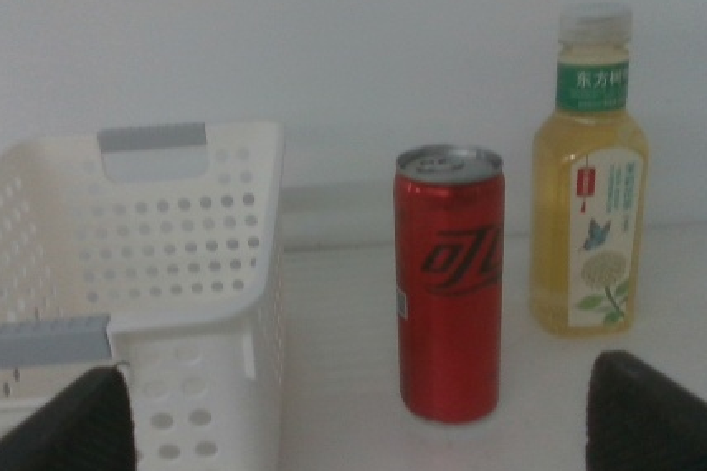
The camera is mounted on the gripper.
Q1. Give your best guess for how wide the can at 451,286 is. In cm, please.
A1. 5cm.

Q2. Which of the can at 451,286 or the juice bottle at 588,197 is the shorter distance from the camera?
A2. The can.

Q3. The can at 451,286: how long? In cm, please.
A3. 16cm.

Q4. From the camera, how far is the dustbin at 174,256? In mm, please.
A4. 532mm.

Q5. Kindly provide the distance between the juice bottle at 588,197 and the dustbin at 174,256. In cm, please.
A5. 28cm.

